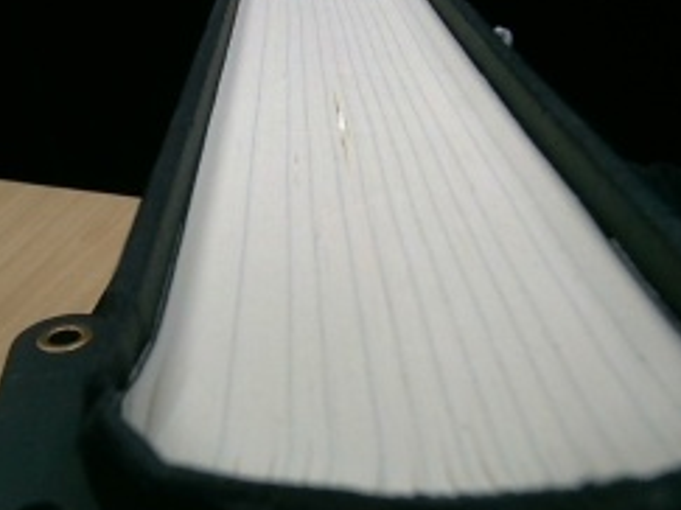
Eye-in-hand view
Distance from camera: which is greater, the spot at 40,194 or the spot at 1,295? the spot at 40,194
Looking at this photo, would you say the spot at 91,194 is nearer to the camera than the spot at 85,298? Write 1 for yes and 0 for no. 0
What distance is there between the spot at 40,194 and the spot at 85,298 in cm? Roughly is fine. 19 cm
